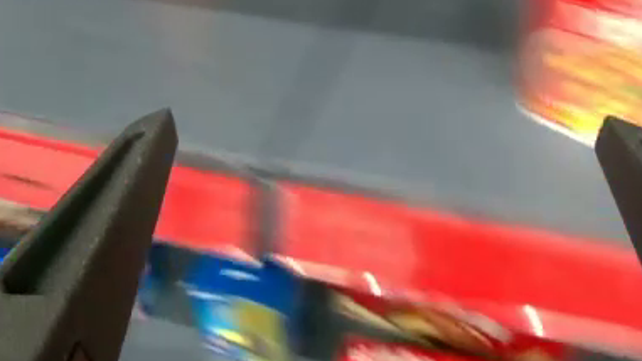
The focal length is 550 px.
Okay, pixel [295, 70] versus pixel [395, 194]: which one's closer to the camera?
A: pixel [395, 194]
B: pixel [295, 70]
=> A: pixel [395, 194]
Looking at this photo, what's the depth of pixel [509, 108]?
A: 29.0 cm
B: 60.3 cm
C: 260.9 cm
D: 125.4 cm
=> A: 29.0 cm
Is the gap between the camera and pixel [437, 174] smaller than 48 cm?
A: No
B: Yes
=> B: Yes
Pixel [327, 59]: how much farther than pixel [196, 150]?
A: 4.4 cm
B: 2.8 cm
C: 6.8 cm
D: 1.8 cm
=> A: 4.4 cm
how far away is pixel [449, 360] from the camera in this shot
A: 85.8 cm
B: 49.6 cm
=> B: 49.6 cm
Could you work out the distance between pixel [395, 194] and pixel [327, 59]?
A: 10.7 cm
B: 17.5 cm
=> A: 10.7 cm
